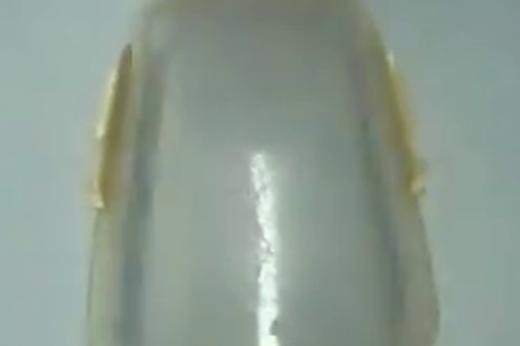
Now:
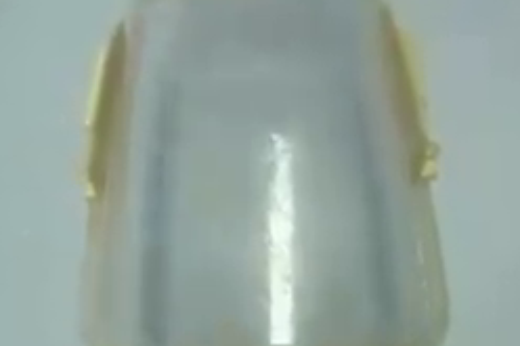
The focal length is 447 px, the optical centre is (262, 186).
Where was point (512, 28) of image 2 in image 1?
out of view
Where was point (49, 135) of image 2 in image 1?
out of view
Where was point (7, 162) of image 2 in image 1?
out of view
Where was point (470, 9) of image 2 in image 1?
out of view
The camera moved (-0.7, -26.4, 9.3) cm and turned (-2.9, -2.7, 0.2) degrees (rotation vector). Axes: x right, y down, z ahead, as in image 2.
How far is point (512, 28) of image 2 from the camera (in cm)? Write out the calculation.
Same point in image 1: out of view, so can't triangulate
Depth by eye ≈ 25.7 cm
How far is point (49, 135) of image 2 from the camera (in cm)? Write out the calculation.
Same point in image 1: out of view, so can't triangulate
Depth by eye ≈ 23.5 cm
